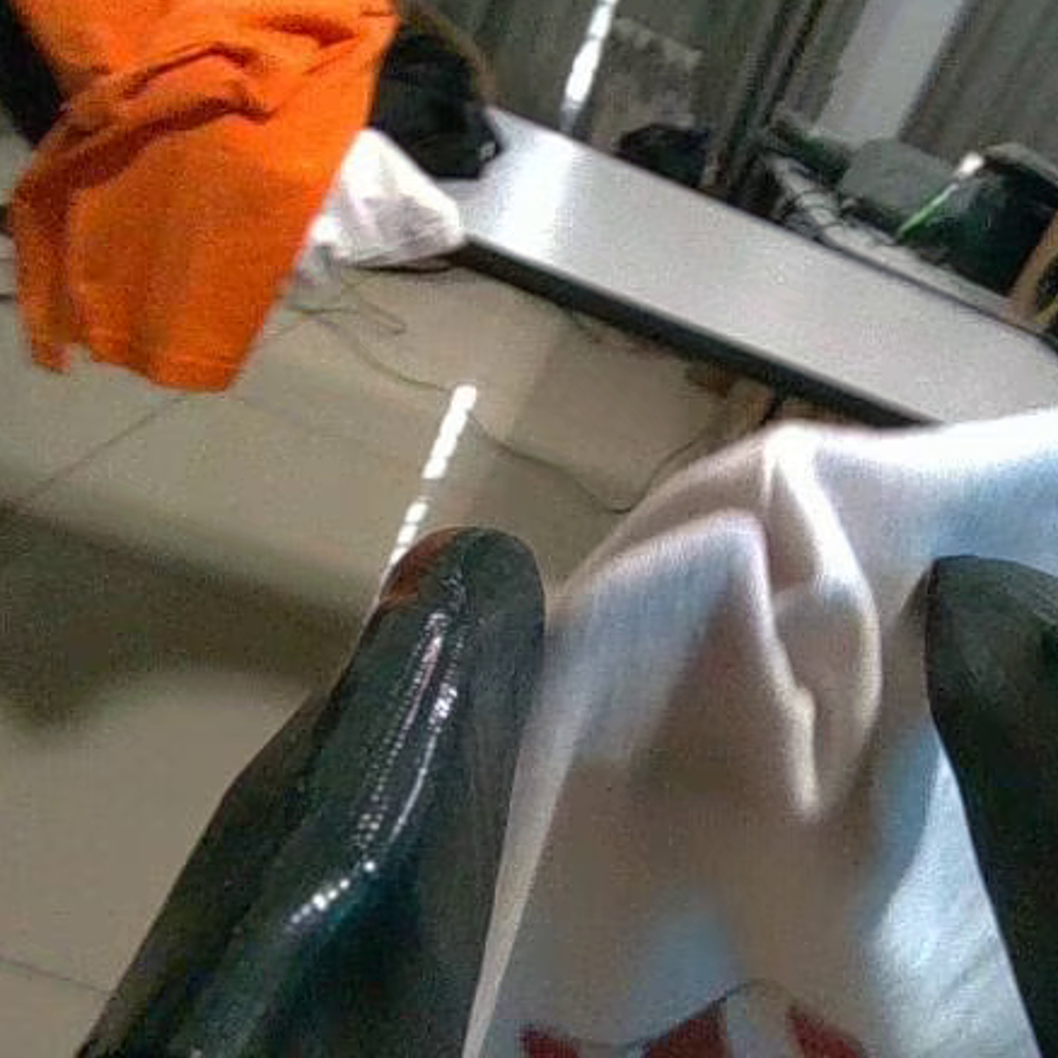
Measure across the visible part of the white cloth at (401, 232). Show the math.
Physical size ≈ 8.6 cm
Endpoints: (330, 198), (443, 253)
Size in pixels = √((443 − 330)² + (253 − 198)²) = 126 px
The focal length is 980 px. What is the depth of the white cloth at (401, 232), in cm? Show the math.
Depth = focal length × physical size / size in pixels = 980 × 8.6 / 126 = 66.9 cm
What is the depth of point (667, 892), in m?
0.105
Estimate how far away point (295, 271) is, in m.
0.691
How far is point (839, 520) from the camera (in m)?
0.098
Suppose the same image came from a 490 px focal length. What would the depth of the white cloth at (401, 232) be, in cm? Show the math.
Depth = focal length × physical size / size in pixels = 490 × 8.6 / 126 = 33.4 cm
